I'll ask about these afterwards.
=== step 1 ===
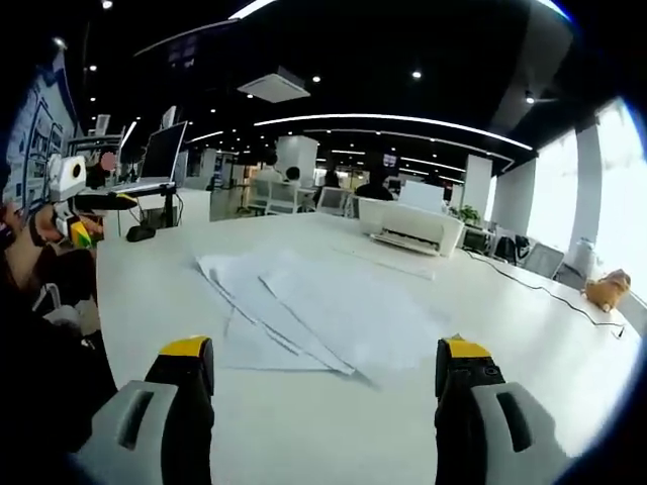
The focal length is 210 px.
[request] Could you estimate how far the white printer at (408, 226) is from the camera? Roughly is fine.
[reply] That's 0.8 meters.
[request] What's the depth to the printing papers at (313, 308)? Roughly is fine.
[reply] Looks like 0.3 meters.
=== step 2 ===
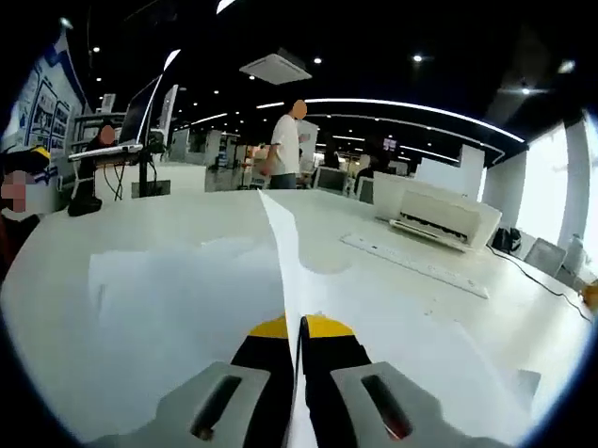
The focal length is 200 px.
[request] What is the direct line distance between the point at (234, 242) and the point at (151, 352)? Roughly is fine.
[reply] 0.2 meters
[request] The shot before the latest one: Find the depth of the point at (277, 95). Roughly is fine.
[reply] Roughly 3.0 meters from the viewpoint.
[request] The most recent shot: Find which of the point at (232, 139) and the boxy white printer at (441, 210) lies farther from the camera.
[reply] Probably the point at (232, 139).
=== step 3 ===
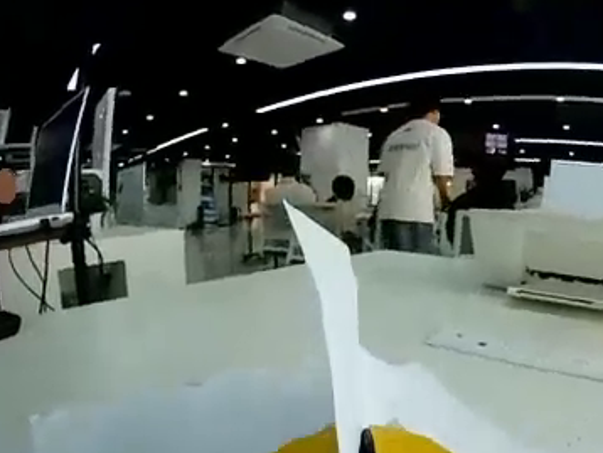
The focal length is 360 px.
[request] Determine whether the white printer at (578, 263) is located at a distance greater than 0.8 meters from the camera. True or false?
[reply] False
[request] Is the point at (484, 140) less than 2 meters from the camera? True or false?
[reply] False
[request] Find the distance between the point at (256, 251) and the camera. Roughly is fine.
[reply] 5.3 meters or so.
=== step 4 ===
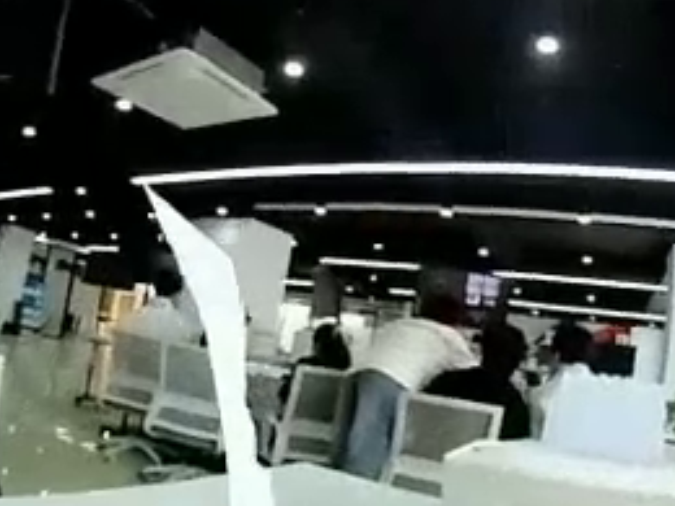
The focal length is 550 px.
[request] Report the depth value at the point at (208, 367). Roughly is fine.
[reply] The camera is 2.9 meters from the point at (208, 367).
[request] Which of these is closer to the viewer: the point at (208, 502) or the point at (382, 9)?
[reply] The point at (208, 502) is closer to the camera.
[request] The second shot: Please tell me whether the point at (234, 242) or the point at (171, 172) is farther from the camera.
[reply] The point at (171, 172).
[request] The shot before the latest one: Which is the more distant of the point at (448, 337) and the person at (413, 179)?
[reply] My answer is the person at (413, 179).
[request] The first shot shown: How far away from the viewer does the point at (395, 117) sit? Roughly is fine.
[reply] Looks like 3.6 meters.
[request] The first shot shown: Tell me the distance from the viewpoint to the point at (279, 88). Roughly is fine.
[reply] Around 2.7 meters.
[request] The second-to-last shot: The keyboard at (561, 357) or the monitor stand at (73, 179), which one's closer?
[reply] The keyboard is nearer the lens.
